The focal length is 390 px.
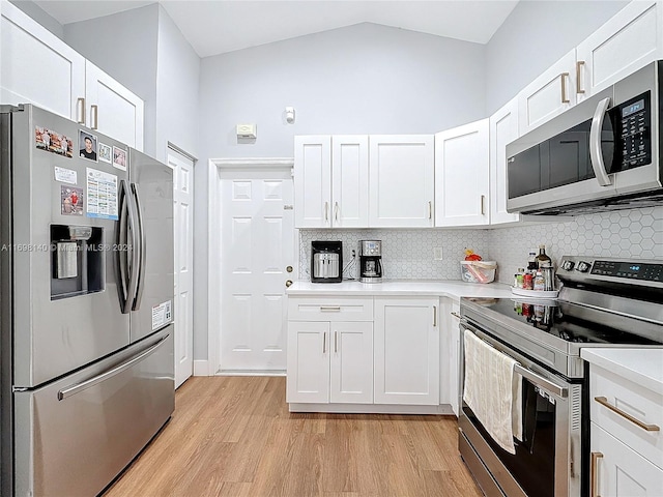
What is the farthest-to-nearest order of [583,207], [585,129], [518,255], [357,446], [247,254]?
[247,254] > [518,255] > [357,446] > [583,207] > [585,129]

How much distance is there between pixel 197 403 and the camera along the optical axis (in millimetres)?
3006

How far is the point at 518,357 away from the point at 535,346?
0.13 metres

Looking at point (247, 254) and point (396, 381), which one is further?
point (247, 254)

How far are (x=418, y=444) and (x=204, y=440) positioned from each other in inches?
51.6

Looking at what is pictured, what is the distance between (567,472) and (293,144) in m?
3.04

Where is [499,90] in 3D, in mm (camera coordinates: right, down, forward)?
(1375, -1290, 3227)

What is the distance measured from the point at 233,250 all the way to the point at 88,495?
7.34 feet

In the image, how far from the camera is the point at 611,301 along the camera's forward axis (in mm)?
1747

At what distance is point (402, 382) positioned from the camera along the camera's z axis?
9.10ft

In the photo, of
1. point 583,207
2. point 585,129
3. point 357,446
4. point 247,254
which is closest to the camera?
point 585,129

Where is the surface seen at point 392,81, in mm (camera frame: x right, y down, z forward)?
(541, -1493, 3525)

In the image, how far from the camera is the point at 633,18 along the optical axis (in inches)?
55.6

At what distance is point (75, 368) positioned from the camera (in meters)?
1.67

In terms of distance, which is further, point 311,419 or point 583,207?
point 311,419

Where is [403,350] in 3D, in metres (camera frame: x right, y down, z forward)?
(0.51, 0.72, 2.77)

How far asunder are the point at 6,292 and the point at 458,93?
3463mm

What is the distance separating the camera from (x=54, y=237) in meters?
1.59

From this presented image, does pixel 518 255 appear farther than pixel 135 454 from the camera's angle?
Yes

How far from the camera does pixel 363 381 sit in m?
2.78

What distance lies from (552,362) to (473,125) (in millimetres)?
2020

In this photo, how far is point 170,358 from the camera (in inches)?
101

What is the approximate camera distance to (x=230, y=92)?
359 centimetres
